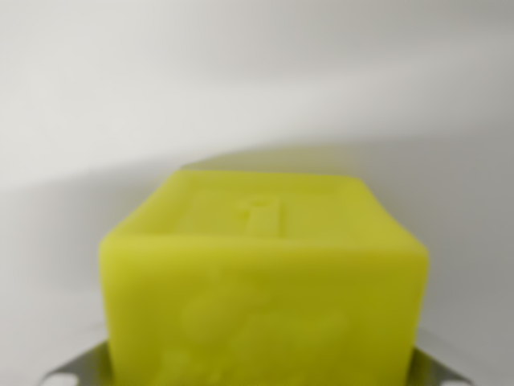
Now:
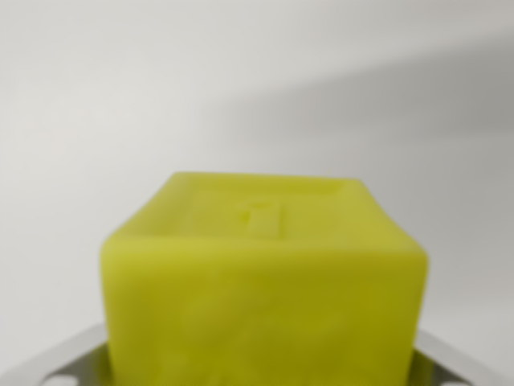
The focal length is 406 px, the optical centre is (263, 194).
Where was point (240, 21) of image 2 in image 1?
out of view
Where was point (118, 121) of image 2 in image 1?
out of view
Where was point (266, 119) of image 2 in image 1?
hidden
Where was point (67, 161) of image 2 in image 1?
out of view
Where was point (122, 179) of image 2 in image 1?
out of view
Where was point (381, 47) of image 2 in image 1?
out of view
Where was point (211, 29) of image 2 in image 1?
out of view
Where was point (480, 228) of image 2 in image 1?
out of view
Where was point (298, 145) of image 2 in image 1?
hidden
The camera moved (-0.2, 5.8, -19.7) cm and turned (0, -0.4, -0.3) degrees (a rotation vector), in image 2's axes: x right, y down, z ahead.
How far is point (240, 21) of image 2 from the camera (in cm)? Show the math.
Match in image 1: out of view, so can't triangulate
Depth by eye: about 29.3 cm
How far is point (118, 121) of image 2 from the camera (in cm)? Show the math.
Match in image 1: out of view, so can't triangulate
Depth by eye: about 31.6 cm
